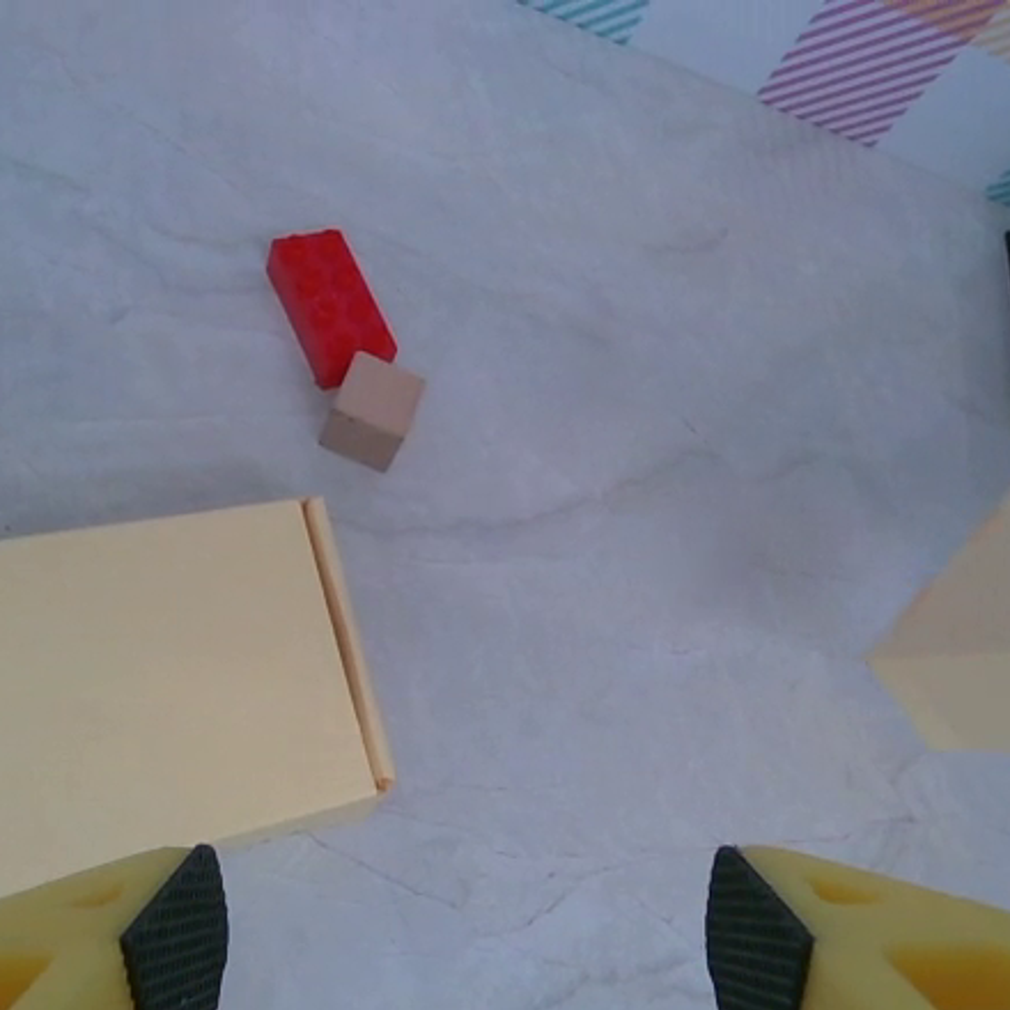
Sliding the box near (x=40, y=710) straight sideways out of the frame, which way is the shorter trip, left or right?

left

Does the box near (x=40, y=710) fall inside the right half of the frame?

no

